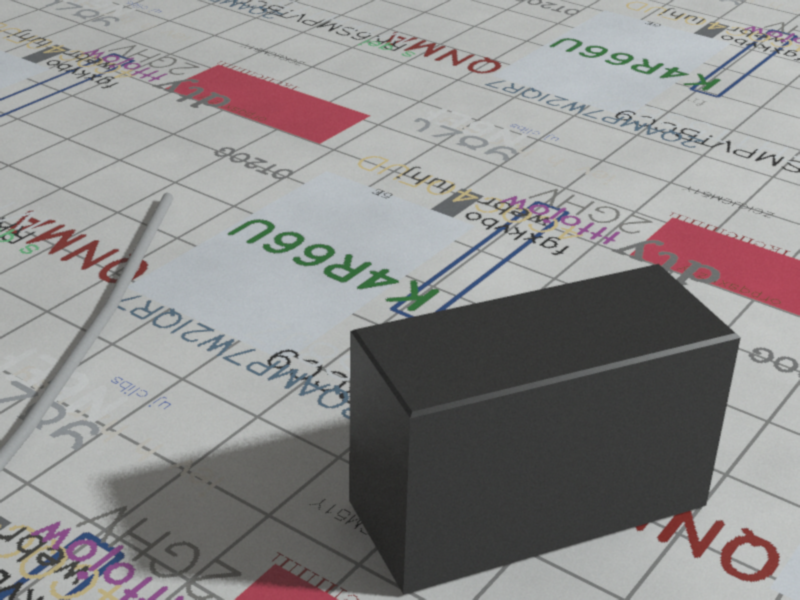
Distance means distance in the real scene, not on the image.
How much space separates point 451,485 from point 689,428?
74mm

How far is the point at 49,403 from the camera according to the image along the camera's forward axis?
419 mm

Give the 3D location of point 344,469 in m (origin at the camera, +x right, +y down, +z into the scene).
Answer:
(-0.017, 0.052, 0.400)

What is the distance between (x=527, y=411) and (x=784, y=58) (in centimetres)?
41.8

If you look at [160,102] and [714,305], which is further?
[160,102]

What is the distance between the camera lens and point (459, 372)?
337 mm

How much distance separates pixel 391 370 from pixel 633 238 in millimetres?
214

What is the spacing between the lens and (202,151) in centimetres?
57.8

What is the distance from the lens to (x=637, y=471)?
0.368m

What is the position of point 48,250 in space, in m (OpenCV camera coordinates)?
(-0.136, -0.019, 0.504)

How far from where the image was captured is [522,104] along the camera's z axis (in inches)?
24.77

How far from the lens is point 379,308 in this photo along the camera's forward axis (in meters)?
0.476

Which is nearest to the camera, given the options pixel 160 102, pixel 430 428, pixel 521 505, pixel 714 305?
pixel 430 428

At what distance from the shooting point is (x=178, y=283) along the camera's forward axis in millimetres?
487

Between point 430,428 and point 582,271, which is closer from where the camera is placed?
point 430,428

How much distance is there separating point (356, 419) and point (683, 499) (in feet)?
0.330

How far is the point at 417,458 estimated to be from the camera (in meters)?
0.331

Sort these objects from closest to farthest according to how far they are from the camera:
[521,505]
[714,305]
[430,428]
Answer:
[430,428]
[521,505]
[714,305]

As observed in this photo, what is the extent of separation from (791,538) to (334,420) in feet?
0.473

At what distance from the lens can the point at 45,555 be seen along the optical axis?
366mm

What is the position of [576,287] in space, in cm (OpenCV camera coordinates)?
(5.0, -0.4, 37.3)

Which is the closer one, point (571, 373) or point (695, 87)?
point (571, 373)

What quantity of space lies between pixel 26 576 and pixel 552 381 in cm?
15.4
